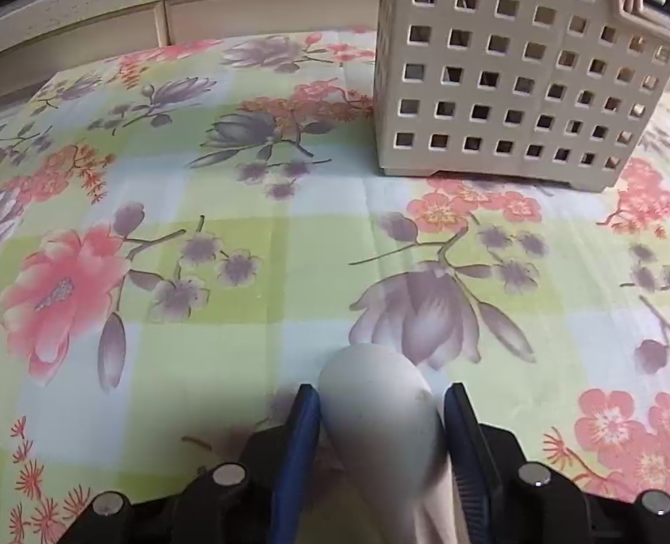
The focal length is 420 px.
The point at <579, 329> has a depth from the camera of 148 mm.
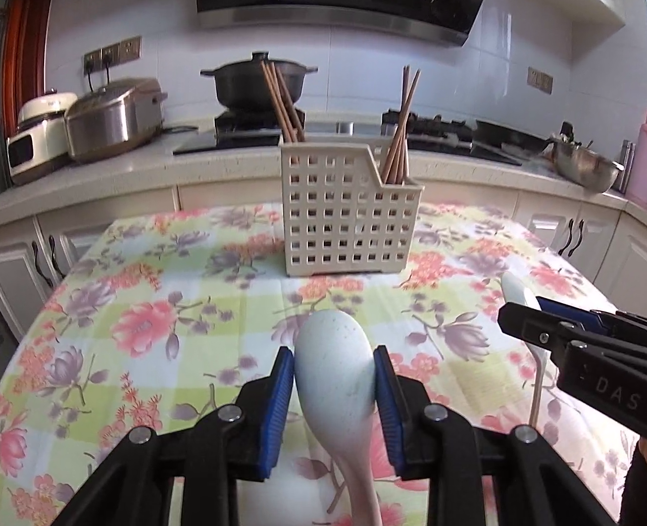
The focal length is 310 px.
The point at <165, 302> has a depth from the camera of 296 mm.
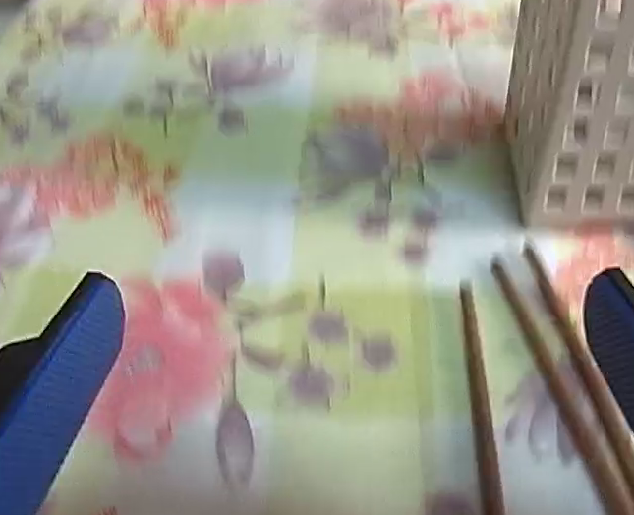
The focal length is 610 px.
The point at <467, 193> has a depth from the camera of 272 mm.
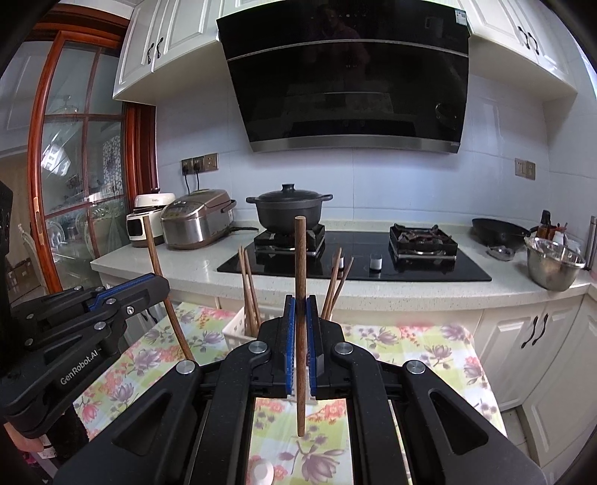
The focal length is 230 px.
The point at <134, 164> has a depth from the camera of 1089 mm.
